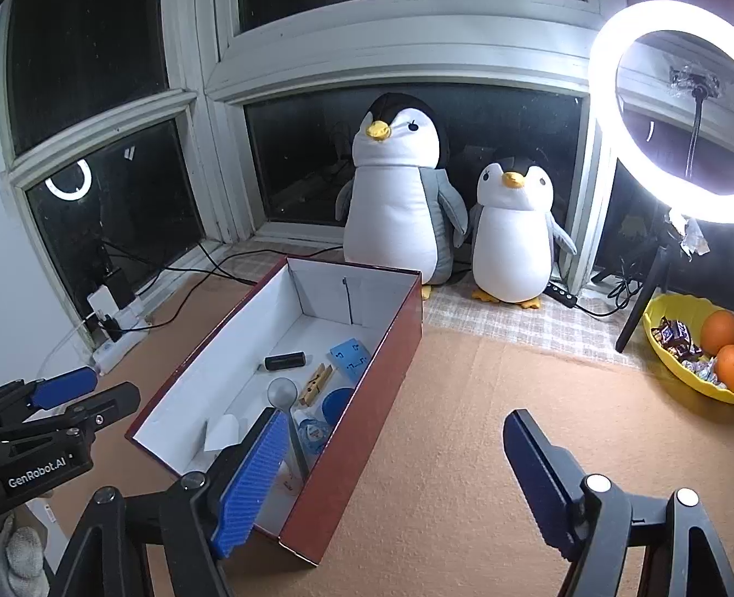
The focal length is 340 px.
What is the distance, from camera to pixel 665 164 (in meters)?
0.26

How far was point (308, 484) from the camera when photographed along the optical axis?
196 mm

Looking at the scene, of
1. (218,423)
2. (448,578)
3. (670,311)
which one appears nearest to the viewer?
(448,578)

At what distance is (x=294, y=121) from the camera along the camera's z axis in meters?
0.59

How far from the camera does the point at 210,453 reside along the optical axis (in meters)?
0.30

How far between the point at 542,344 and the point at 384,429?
24.1cm

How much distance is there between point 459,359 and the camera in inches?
15.84

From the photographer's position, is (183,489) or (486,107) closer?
(183,489)

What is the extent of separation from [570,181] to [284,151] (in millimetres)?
547

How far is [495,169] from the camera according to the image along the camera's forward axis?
0.40 m

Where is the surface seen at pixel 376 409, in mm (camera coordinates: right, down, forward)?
(8, 104, 307)

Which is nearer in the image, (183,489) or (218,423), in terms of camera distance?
(183,489)

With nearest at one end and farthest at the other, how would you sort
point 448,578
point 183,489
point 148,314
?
point 183,489, point 448,578, point 148,314

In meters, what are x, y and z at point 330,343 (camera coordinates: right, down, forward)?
(-0.049, 0.060, 0.451)

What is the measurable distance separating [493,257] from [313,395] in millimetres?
298

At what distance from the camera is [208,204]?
2.272 feet

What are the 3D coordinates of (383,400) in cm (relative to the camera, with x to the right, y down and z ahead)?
(1.6, 10.2, 32.8)

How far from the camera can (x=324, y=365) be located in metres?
0.42

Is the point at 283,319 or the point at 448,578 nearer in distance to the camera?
the point at 448,578

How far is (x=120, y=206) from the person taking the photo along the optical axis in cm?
52.1

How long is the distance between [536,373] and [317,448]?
269 mm

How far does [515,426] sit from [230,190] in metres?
0.75

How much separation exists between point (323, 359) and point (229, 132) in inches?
20.90
